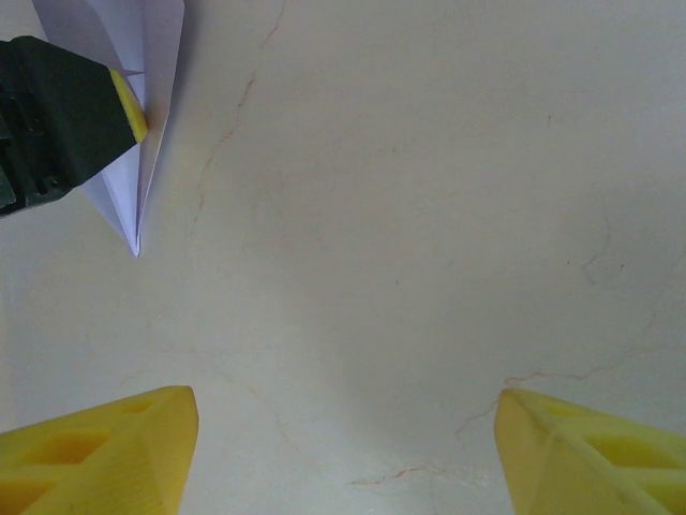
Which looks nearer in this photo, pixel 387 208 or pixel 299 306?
pixel 387 208

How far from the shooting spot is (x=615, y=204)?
12.3cm

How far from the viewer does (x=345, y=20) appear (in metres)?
0.166

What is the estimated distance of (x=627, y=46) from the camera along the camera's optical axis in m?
0.119

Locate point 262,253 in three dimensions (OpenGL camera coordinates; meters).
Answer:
(-0.037, 0.002, -0.196)

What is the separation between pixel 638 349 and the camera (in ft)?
0.399

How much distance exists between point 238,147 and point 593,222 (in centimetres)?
15.1

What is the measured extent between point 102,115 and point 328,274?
0.125 m

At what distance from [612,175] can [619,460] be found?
3.32 inches

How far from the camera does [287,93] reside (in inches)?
7.19

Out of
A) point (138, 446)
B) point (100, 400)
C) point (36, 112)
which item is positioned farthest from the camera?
point (100, 400)

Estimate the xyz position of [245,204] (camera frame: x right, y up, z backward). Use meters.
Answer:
(-0.045, 0.025, -0.199)

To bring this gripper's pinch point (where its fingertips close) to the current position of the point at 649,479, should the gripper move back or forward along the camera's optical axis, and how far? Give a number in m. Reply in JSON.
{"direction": "back", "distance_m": 0.036}

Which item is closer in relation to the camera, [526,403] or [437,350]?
[526,403]

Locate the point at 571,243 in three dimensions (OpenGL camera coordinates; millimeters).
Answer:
(71, 4, -129)

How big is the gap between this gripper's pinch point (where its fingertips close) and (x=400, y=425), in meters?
0.079

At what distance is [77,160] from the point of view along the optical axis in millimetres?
173

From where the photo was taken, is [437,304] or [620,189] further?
[437,304]

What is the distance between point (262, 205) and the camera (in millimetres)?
194

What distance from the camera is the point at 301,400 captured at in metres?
0.188

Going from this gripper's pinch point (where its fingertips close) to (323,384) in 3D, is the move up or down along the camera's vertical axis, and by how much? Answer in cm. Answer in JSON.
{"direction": "down", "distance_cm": 2.1}

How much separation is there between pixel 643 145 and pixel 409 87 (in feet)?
0.251

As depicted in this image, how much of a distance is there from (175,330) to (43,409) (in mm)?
182

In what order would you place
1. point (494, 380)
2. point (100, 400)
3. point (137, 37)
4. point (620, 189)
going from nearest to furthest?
1. point (620, 189)
2. point (494, 380)
3. point (137, 37)
4. point (100, 400)

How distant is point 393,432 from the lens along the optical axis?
16.5 cm

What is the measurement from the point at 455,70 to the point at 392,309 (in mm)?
89

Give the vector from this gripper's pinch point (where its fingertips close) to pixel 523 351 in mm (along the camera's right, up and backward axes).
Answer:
(59, 3, -44)
